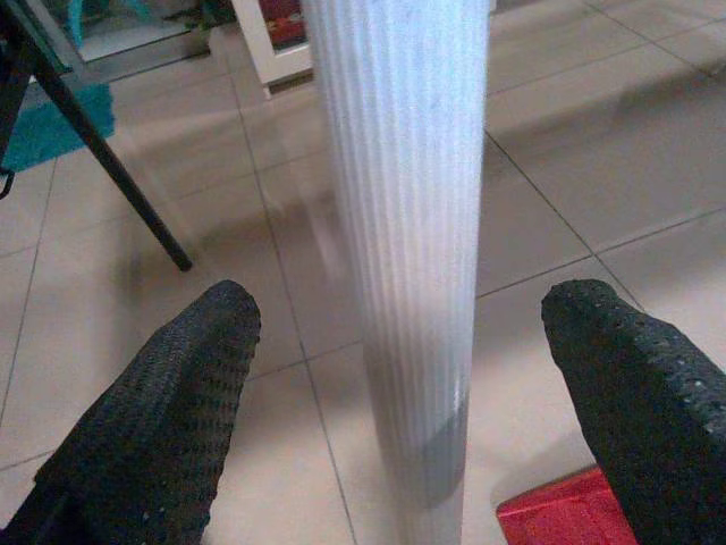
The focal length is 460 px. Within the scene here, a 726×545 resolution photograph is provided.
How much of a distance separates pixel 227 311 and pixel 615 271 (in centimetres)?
84.5

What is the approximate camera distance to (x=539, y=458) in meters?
0.63

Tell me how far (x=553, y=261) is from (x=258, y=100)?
0.86 meters

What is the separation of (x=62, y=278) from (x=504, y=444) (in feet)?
3.01

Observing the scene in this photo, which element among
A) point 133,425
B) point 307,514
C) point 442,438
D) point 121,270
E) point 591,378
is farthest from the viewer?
point 121,270

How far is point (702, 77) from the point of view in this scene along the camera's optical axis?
39.49 inches

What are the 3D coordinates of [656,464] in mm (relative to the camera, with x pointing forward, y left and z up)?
(63, -40, -27)

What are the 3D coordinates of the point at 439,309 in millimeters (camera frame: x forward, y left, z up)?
(94, -14, -8)

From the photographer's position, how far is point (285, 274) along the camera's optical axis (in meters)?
0.88

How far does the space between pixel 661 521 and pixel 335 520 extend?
64.9 cm

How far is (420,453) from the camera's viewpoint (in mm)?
110

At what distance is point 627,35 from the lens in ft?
3.69

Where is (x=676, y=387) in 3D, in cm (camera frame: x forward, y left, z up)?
(6.1, -4.2, -1.6)

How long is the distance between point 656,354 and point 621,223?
0.90 meters

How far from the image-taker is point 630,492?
0.229 ft

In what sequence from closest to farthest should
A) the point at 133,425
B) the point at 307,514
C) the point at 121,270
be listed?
the point at 133,425 < the point at 307,514 < the point at 121,270

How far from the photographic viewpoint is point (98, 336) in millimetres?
853

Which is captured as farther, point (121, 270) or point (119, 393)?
point (121, 270)

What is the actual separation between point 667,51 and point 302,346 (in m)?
1.09

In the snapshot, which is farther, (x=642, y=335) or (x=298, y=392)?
(x=298, y=392)

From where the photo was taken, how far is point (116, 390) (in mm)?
65

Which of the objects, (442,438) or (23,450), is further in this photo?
(23,450)

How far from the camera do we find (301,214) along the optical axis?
3.153 feet
